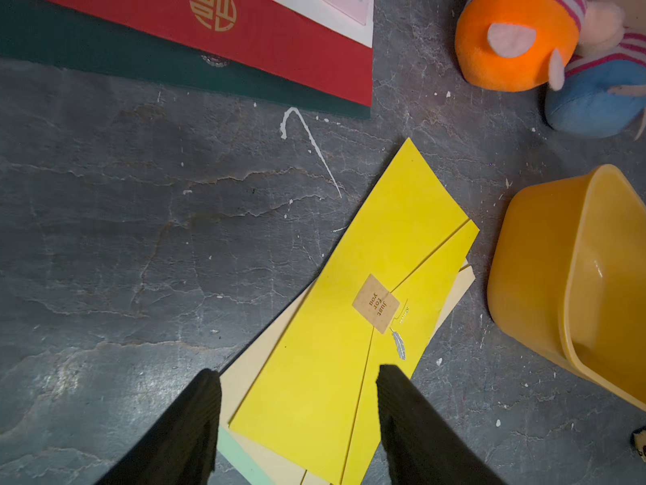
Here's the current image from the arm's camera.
Q1. Is the cream envelope @ (265, 469) positioned to the left or right of the gripper in this frame? Reply in plain English.
A1. Confirmed: left.

Q2. Sideways move to line up with the yellow envelope @ (309, 406), please. Answer in mm. No need to be exact. Reply in plain English.
A2. It comes to 7 millimetres to the right.

Q3. left shift needed to align gripper with the dark green envelope @ (34, 31)? True or false?
A3. true

Q4. How far should I advance the hand so its fingertips are level with the dark green envelope @ (34, 31)? Answer in mm. No need to be exact. Reply in plain English.
A4. That'd be 89 millimetres.

